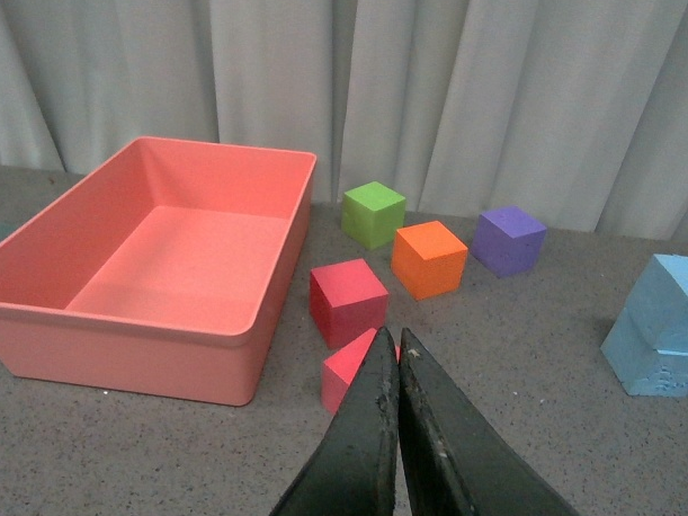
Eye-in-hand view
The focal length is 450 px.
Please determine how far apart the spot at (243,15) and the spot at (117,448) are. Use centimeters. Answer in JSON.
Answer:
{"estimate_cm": 50.3}
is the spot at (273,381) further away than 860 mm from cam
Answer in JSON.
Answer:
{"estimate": false}
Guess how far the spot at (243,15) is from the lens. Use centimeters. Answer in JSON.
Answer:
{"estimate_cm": 56.1}
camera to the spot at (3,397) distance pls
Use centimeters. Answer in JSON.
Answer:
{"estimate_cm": 38.1}
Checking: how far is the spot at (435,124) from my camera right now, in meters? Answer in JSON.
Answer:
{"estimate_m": 0.619}
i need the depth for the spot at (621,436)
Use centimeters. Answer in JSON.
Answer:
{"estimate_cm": 38.5}
